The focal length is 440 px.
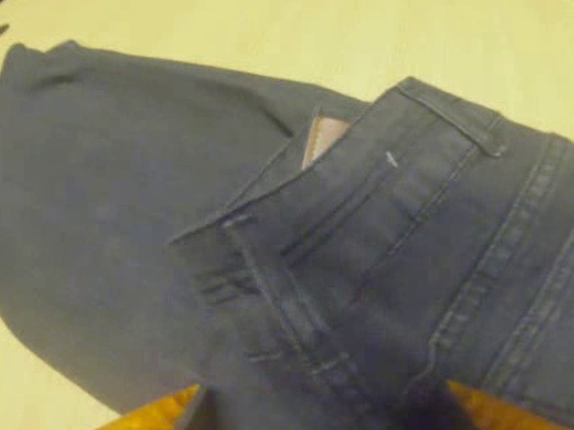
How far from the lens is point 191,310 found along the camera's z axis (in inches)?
7.03

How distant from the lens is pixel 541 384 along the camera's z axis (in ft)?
0.419

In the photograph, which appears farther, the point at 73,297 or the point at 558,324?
the point at 73,297

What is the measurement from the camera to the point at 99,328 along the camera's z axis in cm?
18.2

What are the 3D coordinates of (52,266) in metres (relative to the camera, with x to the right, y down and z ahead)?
(-0.126, 0.030, 0.203)

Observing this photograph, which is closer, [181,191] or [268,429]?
[268,429]

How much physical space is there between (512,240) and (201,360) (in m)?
0.143

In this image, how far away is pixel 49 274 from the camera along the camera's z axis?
0.658 ft

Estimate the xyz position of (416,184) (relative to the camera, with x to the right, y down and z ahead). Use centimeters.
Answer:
(5.7, -1.5, 18.1)

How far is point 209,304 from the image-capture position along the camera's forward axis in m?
0.178

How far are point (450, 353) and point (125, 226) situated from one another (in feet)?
0.546

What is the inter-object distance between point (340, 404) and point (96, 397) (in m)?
0.113

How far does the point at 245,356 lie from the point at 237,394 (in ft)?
0.061

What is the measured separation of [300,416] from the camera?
0.147 meters

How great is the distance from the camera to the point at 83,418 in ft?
0.547

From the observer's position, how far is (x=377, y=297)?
0.162 meters

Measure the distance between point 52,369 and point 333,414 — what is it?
14.3cm

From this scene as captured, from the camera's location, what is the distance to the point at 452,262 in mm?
163

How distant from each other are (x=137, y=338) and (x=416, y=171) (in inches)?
5.98

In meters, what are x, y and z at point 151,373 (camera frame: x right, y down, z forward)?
(-0.060, 0.077, 0.168)

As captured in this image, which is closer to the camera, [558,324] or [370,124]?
[558,324]
